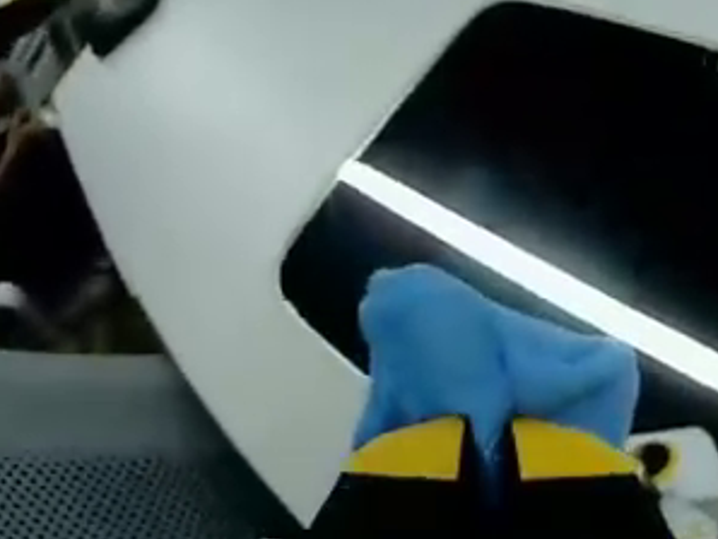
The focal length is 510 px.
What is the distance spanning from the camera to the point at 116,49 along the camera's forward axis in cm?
44.6

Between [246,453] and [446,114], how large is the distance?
14.8cm

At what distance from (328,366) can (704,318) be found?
0.119 meters

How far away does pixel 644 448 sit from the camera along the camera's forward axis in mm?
109

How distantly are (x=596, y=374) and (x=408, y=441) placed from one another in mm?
47

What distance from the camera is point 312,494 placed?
0.521ft

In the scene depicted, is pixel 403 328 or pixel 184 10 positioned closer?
pixel 403 328

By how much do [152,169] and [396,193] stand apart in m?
0.181

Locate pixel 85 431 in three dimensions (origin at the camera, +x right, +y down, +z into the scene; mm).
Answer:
(-109, 66, 173)

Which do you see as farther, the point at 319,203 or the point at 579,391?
the point at 319,203

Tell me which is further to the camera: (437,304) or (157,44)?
(157,44)

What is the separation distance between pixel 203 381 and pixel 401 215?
0.350 ft

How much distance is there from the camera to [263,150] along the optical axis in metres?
0.238

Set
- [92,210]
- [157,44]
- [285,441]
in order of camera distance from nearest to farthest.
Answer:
[285,441]
[92,210]
[157,44]

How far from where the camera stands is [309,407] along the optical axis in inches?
6.76

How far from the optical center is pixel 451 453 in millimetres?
93

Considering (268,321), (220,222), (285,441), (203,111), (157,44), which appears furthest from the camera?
(157,44)

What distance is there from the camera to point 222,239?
8.97 inches

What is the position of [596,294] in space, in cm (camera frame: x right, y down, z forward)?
(6.6, 0.8, 13.2)

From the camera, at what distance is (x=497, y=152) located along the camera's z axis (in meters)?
0.166

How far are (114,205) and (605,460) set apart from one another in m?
0.307

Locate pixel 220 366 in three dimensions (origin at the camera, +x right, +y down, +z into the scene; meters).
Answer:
(-0.057, 0.040, 0.200)

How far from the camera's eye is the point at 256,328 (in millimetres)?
197
